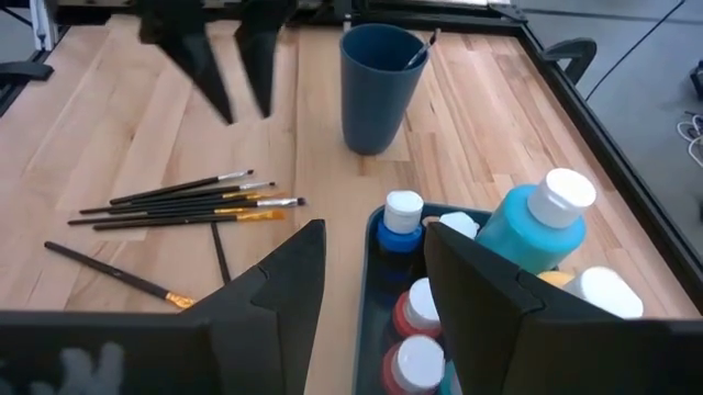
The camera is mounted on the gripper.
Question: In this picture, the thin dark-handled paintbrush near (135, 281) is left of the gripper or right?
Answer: left

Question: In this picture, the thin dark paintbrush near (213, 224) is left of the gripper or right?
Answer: left

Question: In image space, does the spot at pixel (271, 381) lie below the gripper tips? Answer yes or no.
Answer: yes

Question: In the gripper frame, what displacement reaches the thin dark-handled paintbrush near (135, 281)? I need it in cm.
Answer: left: 19.3 cm, then down: 11.7 cm, then forward: 16.2 cm

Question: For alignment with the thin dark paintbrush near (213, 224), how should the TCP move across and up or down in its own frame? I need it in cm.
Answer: left: 14.3 cm, then down: 8.9 cm

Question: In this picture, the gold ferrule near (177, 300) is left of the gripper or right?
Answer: left

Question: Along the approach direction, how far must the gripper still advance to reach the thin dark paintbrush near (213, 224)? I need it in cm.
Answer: ~21.9 cm

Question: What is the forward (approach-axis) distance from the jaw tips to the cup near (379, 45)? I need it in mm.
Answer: ~311 mm

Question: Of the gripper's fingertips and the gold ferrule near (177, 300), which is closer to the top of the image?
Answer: the gripper's fingertips

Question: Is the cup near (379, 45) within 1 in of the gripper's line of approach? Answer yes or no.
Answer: no

